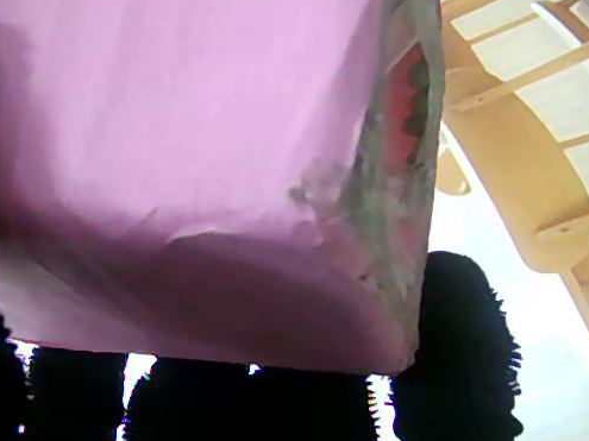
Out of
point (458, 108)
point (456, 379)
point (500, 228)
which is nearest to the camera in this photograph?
point (456, 379)

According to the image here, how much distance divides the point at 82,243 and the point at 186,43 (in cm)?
2.8

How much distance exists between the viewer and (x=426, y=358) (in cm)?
11.2

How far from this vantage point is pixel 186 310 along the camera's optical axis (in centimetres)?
8.6

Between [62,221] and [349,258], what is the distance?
0.035 metres

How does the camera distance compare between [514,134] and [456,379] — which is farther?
[514,134]

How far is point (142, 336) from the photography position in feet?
0.312

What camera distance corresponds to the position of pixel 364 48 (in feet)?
0.254

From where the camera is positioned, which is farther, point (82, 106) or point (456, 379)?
point (456, 379)

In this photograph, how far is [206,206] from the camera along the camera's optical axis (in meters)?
0.073

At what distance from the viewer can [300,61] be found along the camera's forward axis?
0.077 metres

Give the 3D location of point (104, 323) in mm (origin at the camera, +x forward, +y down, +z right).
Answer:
(94, 15, -29)

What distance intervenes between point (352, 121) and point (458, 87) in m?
0.468

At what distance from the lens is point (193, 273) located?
0.078m

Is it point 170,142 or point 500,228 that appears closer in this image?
point 170,142

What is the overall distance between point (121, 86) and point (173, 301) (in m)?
0.028

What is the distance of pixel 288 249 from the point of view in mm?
71

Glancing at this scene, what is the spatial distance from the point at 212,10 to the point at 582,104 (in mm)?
467

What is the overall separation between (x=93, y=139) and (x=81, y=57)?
14 millimetres

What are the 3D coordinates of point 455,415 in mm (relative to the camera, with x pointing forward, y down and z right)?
(108, 32, 26)

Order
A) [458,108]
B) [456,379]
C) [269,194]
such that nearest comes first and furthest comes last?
[269,194], [456,379], [458,108]

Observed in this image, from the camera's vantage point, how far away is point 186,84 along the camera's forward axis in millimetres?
80

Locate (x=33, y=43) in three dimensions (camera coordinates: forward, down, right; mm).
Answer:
(91, -25, -37)
